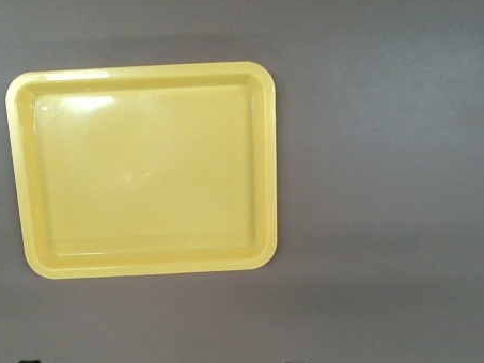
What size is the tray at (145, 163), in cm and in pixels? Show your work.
True span ~ 33.2 cm
Opposite edges: (15, 177), (275, 163)
Apparent span = sqrt((275 - 15)**2 + (177 - 163)**2) = 260 px
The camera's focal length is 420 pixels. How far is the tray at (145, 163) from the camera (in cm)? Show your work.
Distance from the camera = focal length * true span / apparent span = 420 * 33.2 / 260 = 53.6 cm
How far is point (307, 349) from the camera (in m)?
0.602
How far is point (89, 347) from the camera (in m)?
0.598
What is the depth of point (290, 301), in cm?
58.8
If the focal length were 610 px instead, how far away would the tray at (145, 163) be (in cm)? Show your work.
Distance from the camera = focal length * true span / apparent span = 610 * 33.2 / 260 = 77.9 cm
